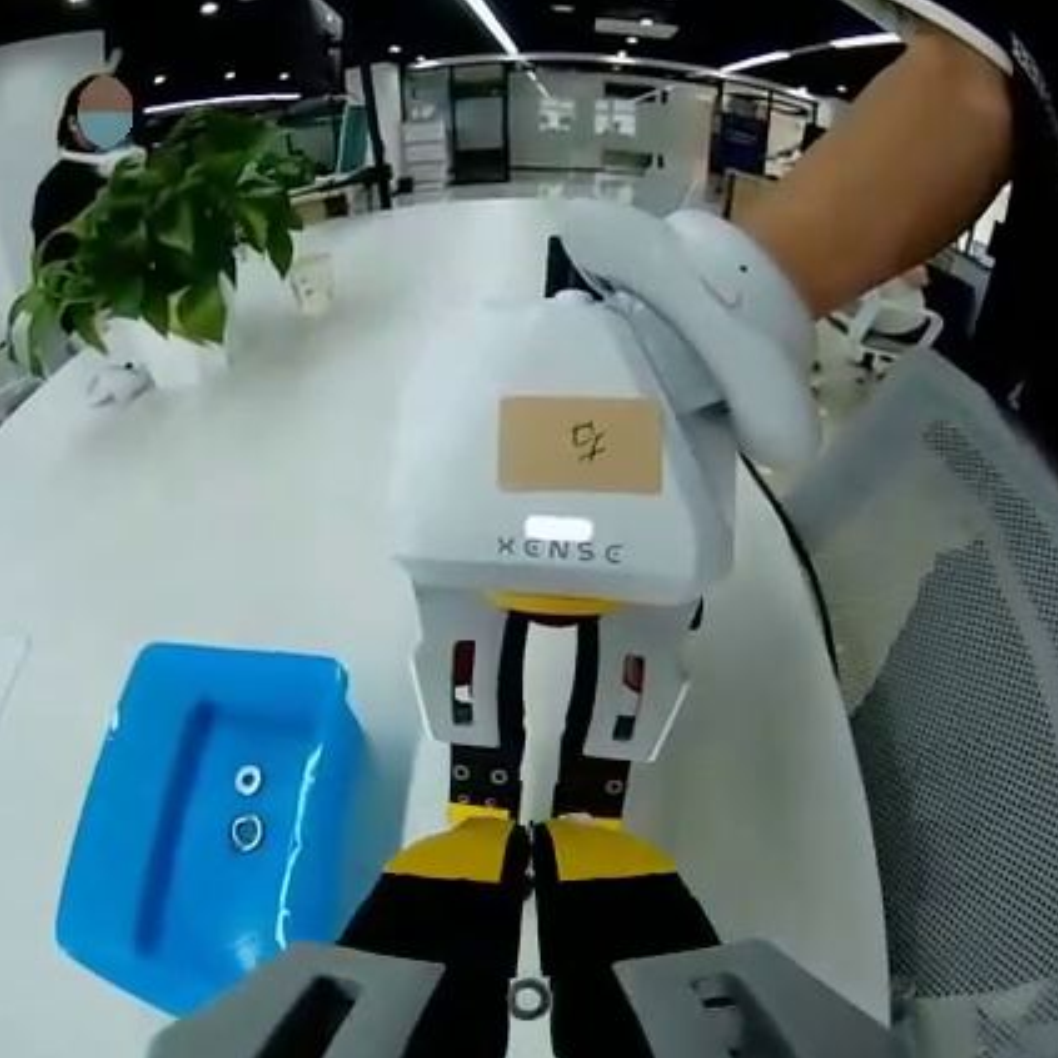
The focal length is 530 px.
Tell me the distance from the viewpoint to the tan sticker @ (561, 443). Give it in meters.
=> 0.082 meters
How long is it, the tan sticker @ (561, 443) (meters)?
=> 0.026 meters
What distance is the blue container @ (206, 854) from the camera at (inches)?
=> 7.8 inches
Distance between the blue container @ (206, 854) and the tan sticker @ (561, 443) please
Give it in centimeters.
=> 25.2 centimeters
